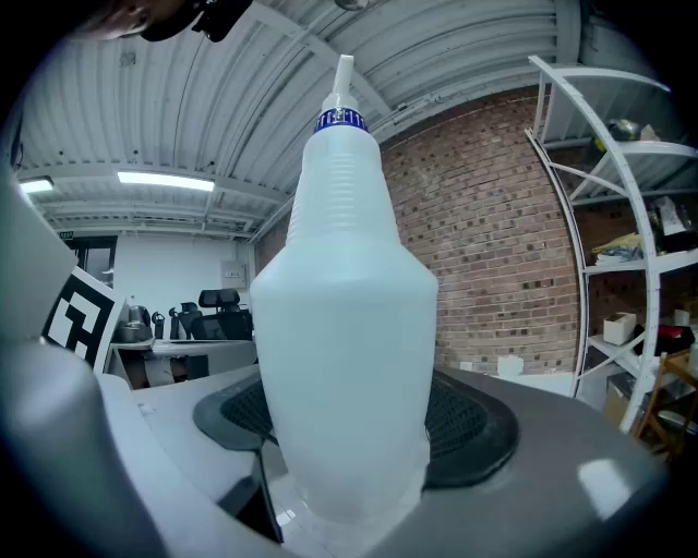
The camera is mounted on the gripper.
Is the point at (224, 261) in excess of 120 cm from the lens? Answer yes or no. Yes.
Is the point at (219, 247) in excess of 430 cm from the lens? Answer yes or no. No.
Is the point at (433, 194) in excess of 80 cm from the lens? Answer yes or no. Yes.
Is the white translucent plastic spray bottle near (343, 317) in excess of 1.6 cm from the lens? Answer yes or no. Yes.
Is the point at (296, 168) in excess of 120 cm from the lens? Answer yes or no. Yes.
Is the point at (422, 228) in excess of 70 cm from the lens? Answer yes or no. Yes.
